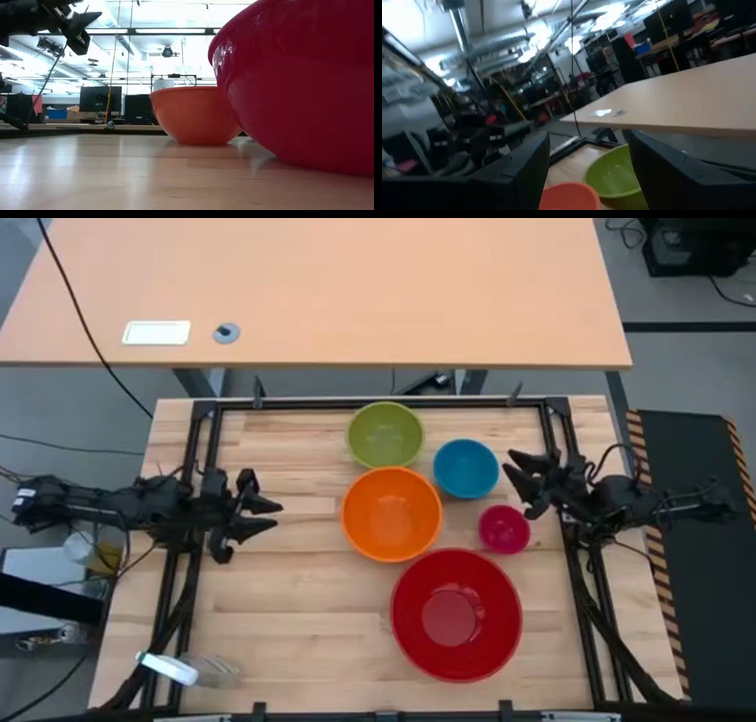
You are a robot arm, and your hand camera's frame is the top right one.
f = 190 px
<question>how far forward must the claw go to be level with the green bowl seen at x=616, y=171
Tell me briefly.</question>
<answer>Estimated 11.2 inches.</answer>
<question>Is the green bowl seen at x=616, y=171 rightward of where the gripper currently is? Answer yes or no.</question>
<answer>Yes.</answer>
<question>For alignment with the green bowl seen at x=616, y=171, how much vertical motion in the tool frame does the gripper need? Tell me briefly.</question>
<answer>Just 10.2 inches down.</answer>
